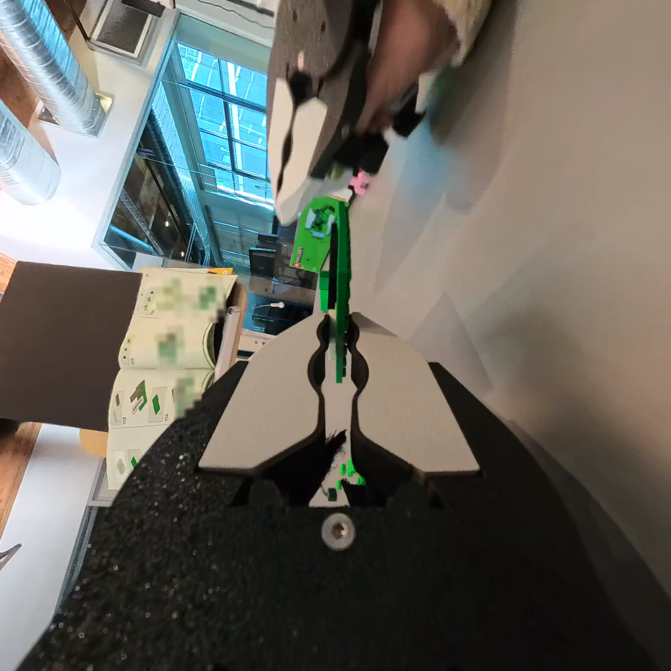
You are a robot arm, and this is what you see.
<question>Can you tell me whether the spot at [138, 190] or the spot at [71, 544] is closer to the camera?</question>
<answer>spot at [71, 544]</answer>
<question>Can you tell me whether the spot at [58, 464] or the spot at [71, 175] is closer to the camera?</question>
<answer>spot at [71, 175]</answer>
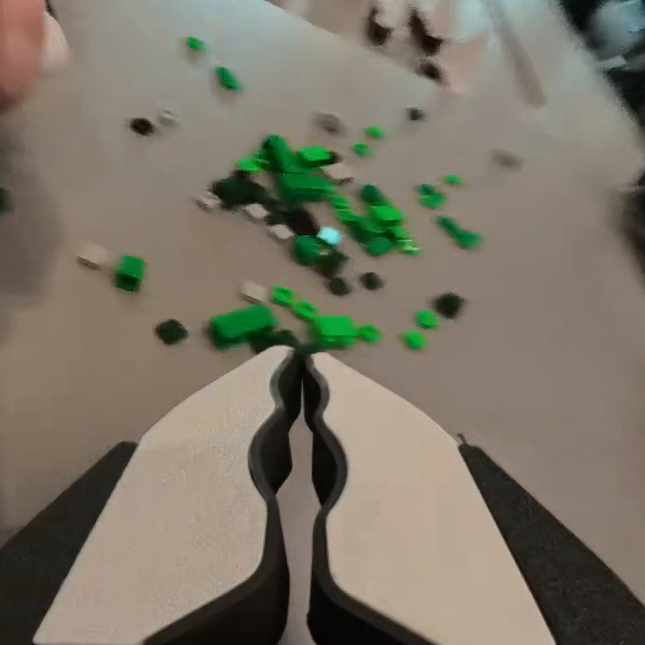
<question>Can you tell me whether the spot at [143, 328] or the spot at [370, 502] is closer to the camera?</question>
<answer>spot at [370, 502]</answer>
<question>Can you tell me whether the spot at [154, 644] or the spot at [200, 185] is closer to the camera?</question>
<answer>spot at [154, 644]</answer>
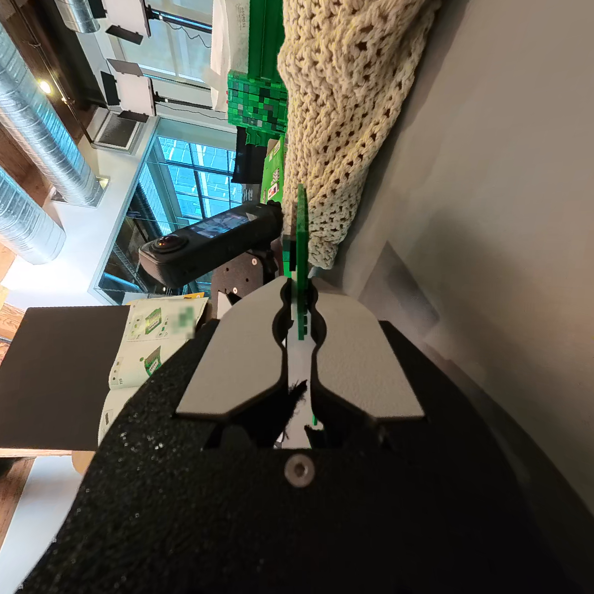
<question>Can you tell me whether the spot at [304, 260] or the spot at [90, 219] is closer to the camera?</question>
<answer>spot at [304, 260]</answer>
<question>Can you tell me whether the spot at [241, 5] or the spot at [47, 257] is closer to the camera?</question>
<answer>spot at [241, 5]</answer>
